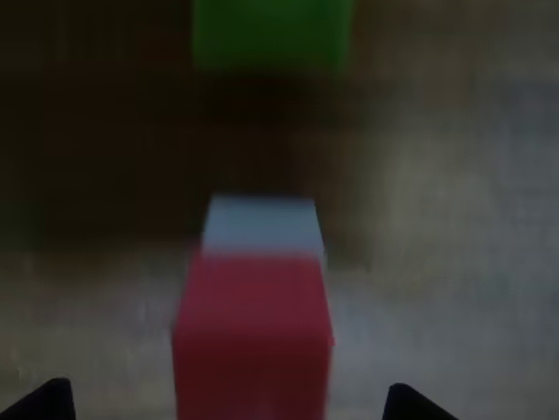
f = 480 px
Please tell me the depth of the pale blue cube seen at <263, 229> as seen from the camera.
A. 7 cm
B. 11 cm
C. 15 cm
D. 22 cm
B. 11 cm

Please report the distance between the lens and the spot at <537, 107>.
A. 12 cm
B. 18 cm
A. 12 cm

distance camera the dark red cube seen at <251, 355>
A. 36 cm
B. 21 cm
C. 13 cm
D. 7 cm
D. 7 cm

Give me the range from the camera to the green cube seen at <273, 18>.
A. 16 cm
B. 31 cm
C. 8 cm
C. 8 cm

